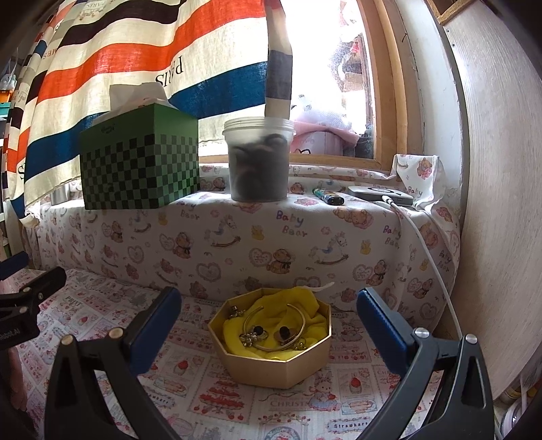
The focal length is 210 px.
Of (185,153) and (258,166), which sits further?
(185,153)

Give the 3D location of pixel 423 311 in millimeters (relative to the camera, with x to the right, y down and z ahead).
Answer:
(249, 135, 246)

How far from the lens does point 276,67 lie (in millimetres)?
193

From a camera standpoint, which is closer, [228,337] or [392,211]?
[228,337]

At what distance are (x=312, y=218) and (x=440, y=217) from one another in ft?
0.586

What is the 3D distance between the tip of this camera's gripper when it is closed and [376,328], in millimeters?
71

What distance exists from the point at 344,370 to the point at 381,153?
36.8 cm

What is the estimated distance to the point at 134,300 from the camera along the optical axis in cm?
25.7

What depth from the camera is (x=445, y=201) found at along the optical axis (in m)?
0.215

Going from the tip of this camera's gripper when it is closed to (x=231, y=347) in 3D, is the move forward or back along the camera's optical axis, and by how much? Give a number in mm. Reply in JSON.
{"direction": "forward", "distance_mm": 33}

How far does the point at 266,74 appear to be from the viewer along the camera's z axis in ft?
0.667

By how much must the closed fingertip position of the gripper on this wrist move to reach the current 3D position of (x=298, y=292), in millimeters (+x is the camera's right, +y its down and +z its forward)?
(29, 32, 81)

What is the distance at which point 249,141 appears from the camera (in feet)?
0.750

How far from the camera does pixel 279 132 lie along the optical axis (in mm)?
227

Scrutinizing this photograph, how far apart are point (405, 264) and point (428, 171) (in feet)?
0.492

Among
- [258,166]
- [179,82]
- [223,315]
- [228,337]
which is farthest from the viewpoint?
[179,82]

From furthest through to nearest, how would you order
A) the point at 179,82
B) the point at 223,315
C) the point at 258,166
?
the point at 179,82 > the point at 258,166 > the point at 223,315

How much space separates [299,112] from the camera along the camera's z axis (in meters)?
0.382

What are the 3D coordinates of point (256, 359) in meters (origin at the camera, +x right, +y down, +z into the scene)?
(-0.010, 0.101, 0.136)

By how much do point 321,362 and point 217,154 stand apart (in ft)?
1.193

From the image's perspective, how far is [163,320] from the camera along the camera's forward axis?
0.082m

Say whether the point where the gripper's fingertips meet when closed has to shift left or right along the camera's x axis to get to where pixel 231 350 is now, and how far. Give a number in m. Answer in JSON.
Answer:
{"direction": "left", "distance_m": 0.034}

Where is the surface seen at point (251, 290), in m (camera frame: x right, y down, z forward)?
(-0.025, 0.083, 0.268)

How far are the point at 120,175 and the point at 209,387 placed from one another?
26.8 cm

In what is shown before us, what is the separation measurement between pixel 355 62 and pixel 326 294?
0.542 metres

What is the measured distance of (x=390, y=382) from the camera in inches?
5.54

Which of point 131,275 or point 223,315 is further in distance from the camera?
point 131,275
